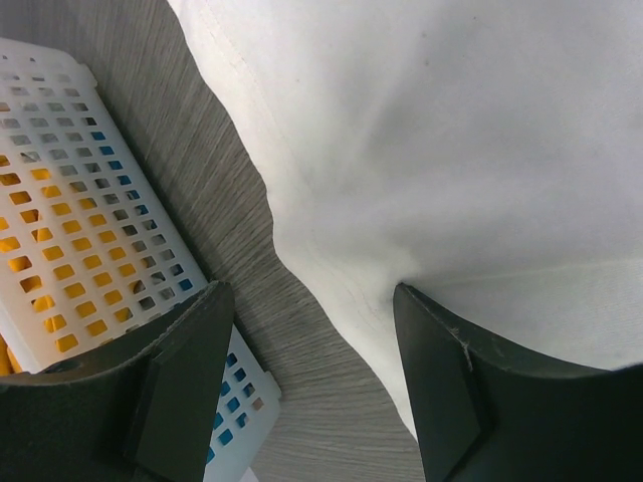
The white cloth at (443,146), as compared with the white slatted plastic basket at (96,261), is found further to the right in the image.
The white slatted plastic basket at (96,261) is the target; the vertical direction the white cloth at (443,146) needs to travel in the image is down.
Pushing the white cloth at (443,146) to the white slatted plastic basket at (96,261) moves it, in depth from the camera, farther
